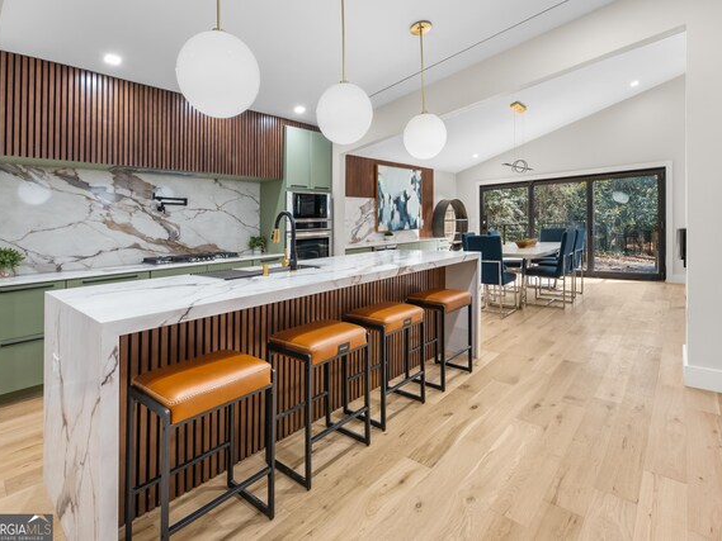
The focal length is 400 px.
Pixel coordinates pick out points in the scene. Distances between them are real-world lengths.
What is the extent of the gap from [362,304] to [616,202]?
7.18 m

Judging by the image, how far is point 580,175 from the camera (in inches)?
312

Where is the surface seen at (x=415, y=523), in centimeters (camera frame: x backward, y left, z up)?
(-153, -21, -97)

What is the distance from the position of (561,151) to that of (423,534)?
8.46 meters

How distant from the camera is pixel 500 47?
3633 mm

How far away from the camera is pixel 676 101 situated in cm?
681

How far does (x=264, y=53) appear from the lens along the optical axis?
132 inches

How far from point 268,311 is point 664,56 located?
266 inches

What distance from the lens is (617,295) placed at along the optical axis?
6046 millimetres

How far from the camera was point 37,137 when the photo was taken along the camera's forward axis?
2986 millimetres

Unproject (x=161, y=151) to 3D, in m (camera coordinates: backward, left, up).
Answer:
(-3.66, 1.77, 1.06)

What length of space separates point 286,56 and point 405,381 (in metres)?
2.85

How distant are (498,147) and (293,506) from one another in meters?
8.30

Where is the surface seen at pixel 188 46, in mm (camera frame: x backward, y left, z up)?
(-1700, 715, 934)

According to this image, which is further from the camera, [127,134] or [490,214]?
[490,214]

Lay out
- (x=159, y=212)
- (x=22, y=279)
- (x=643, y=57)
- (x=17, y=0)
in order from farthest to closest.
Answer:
(x=643, y=57), (x=159, y=212), (x=22, y=279), (x=17, y=0)

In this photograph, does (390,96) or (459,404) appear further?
(390,96)

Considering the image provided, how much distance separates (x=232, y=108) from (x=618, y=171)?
800 cm

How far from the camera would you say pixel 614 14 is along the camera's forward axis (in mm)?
3039

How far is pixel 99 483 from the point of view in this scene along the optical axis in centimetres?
125

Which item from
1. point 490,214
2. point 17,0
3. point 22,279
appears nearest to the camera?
point 17,0

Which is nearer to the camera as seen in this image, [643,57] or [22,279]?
[22,279]

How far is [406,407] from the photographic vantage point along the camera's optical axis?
2.50 metres
